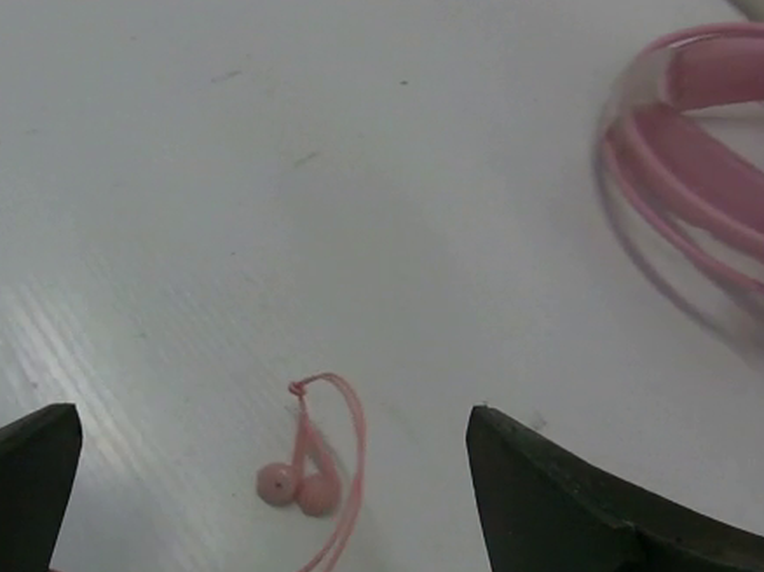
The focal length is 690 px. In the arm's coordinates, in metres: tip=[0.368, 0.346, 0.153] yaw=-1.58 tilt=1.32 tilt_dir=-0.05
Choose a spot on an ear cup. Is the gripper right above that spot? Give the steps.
Ear cup: pixel (278, 480)
Spot straight below the gripper: (232, 529)
Offset right in the image ~ 0.017 m
Offset up in the image ~ 0.019 m
Image right, in the arm's axes = (cos(yaw), sin(yaw)) = (cos(-1.58), sin(-1.58)) = (-0.009, -1.000)
Image up, in the arm's axes = (-sin(yaw), cos(yaw)) = (1.000, -0.009)
Move = offset right * image right + offset up * image up = 0.017 * (-0.009, -1.000) + 0.019 * (1.000, -0.009) = (0.019, -0.017) m
Target = tip + move = (0.368, 0.346) + (0.019, -0.017) = (0.387, 0.329) m
Length of the move = sqrt(0.019**2 + (-0.017)**2) = 0.025 m
Lined up (within 0.02 m)? 0.025 >= 0.02, so no
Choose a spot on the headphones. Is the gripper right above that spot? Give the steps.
Headphones: pixel (677, 175)
Spot straight below the gripper: (232, 529)
Offset right in the image ~ 0.198 m
Offset up in the image ~ 0.160 m
Image right, in the arm's axes = (cos(yaw), sin(yaw)) = (cos(-1.58), sin(-1.58)) = (-0.009, -1.000)
Image up, in the arm's axes = (-sin(yaw), cos(yaw)) = (1.000, -0.009)
Move = offset right * image right + offset up * image up = 0.198 * (-0.009, -1.000) + 0.160 * (1.000, -0.009) = (0.158, -0.199) m
Target = tip + move = (0.368, 0.346) + (0.158, -0.199) = (0.526, 0.147) m
Length of the move = sqrt(0.158**2 + (-0.199)**2) = 0.254 m
Lined up (within 0.02 m)? 0.254 >= 0.02, so no
